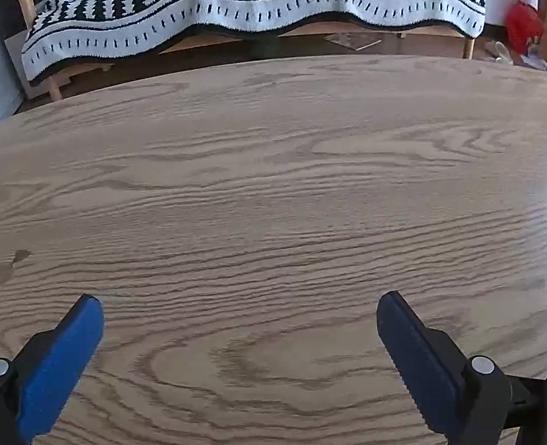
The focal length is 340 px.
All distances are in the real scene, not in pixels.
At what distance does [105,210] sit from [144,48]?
2.702 ft

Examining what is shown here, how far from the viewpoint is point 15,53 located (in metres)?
1.107

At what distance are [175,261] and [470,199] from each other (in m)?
0.240

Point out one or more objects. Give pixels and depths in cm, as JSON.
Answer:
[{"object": "table", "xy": [236, 185], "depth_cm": 26.8}]

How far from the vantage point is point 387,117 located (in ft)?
1.061

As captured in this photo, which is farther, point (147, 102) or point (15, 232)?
point (147, 102)

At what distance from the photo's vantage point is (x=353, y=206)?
0.250 metres

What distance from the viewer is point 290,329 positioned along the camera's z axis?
7.58 inches

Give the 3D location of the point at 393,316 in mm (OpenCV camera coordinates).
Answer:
(39, 30, 102)

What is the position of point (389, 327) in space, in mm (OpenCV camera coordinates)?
(39, 35, 105)

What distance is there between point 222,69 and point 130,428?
1.327 feet

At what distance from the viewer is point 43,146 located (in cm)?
32.1

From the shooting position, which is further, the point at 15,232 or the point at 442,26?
the point at 442,26

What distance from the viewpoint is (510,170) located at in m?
0.270

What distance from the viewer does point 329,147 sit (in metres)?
0.294

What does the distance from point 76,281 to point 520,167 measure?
1.350 feet

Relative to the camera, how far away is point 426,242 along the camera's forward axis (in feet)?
0.742

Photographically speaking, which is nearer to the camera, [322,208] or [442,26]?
[322,208]
